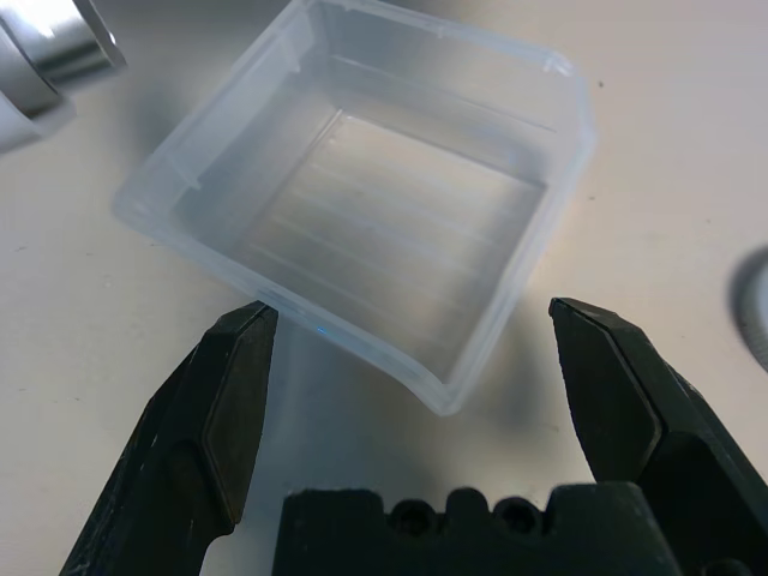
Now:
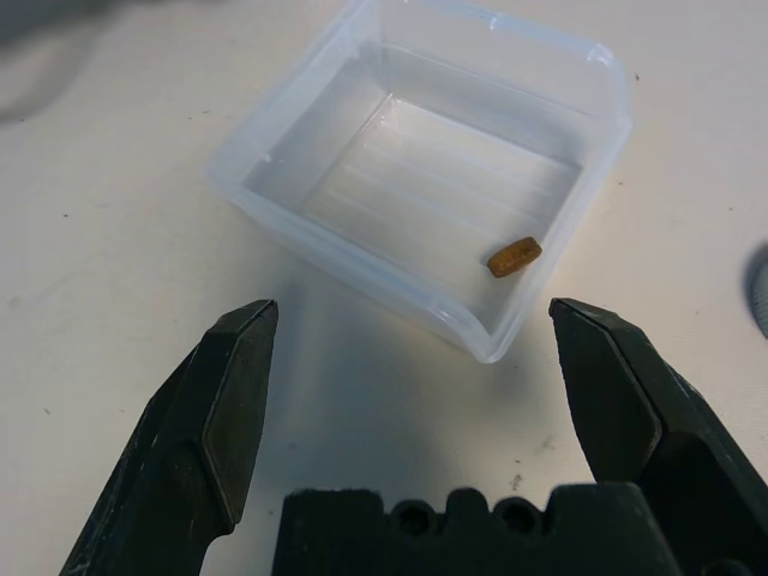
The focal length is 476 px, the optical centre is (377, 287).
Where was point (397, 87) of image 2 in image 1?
[346, 102]
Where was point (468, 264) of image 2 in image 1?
[429, 297]
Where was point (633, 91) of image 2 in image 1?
[595, 102]
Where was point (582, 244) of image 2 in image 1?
[550, 269]
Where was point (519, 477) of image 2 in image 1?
hidden
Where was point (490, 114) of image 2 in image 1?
[446, 130]
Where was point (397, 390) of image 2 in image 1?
[354, 443]
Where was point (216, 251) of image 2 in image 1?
[150, 290]
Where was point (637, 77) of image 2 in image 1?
[599, 87]
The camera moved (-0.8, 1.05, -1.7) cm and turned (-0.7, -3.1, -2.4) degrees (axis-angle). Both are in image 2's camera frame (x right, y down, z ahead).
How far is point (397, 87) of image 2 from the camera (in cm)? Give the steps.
In image 1: (346, 102)
Lens distortion: small
With the camera's turn undone = (346, 102) rotated by (0.7, 3.1, 2.4) degrees = (380, 95)
Disparity in x = 380 - 397 = -17 px
Pixels from centre = 380 - 377 = 3 px
Depth = (focal length * move right - pixels from centre * move ahead) / disparity = (476 * (-0.8) - 3 * (-1.7)) / (-17) = (-380.8 - (-5.1)) / (-17) = -375.7 / (-17) = 22.1 cm
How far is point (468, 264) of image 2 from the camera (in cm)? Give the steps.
In image 1: (429, 297)
Lens distortion: small
With the camera's turn undone = (429, 297) rotated by (0.7, 3.1, 2.4) degrees = (455, 294)
Disparity in y = 294 - 264 = 30 px
Pixels from centre = 294 - 287 = 7 px
Depth = (focal length * move down - pixels from centre * move ahead) / disparity = (476 * 1.05 - 7 * (-1.7)) / 30 = (499.8 - (-11.9)) / 30 = 511.7 / 30 = 17.1 cm
